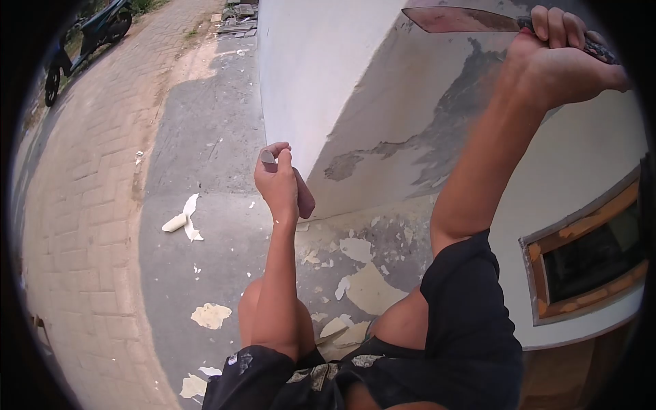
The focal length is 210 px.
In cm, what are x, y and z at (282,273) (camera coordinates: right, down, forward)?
(-7.6, 9.9, 29.2)

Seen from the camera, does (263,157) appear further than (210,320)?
No

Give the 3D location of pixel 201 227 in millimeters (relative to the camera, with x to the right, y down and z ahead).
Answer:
(-462, 75, 629)

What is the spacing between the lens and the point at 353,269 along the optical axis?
0.73m

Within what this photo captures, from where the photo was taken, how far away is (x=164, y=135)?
74.5 cm

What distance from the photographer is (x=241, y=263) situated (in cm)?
62.5

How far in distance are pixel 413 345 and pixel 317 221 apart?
52.6cm

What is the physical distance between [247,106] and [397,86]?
0.95m

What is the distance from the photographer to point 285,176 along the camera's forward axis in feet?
0.94

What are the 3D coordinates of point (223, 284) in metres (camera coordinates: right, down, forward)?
(-0.361, 0.257, 0.587)

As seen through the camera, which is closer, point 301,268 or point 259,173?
point 259,173

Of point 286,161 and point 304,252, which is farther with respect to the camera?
point 304,252

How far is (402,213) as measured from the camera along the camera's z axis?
0.88 metres

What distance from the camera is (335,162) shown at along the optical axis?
0.40 meters

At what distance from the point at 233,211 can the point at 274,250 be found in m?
0.50

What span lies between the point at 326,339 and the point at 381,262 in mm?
348

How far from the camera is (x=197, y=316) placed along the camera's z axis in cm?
50.4

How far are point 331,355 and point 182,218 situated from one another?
0.70m

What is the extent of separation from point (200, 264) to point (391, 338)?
23.94 inches

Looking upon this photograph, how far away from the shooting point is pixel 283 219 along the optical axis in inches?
11.44

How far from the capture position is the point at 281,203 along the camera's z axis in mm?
289
